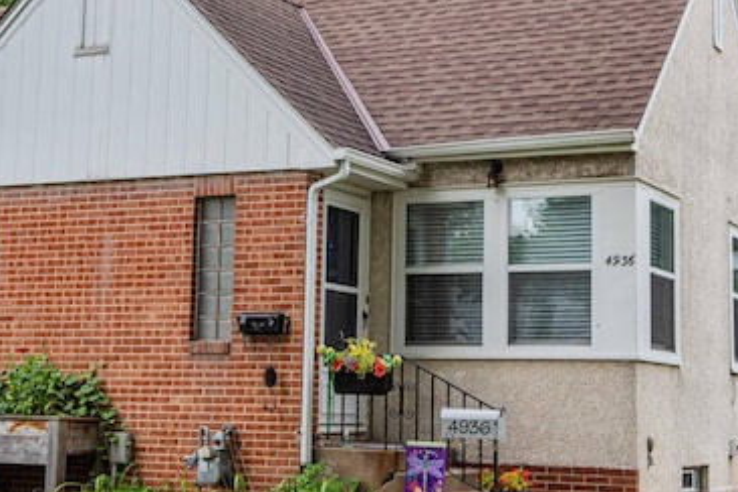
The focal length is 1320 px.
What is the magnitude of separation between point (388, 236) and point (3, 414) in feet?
12.9

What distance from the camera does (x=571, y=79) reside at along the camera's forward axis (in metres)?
12.7

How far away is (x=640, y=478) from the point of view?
455 inches

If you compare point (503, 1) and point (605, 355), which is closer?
point (605, 355)

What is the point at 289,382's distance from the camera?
11493 mm

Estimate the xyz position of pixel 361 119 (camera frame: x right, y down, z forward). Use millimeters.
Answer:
(-71, -1264, 13202)

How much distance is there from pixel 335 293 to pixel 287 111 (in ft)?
5.83

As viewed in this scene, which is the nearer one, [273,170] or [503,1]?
[273,170]

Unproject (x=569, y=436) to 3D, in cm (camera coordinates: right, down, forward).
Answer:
(176, 167, 1172)

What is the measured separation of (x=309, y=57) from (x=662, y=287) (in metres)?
4.45

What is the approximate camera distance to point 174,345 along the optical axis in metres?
12.1

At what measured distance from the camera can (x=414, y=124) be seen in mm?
12942

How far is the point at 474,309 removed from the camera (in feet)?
40.7

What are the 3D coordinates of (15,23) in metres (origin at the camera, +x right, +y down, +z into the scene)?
(-3.58, -2.25, 13.21)

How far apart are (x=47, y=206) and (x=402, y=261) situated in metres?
3.52

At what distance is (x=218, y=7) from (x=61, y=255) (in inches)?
114

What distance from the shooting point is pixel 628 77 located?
40.8ft

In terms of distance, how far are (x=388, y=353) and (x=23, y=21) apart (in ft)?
16.3

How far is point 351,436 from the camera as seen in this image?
1235 centimetres

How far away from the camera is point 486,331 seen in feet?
40.1
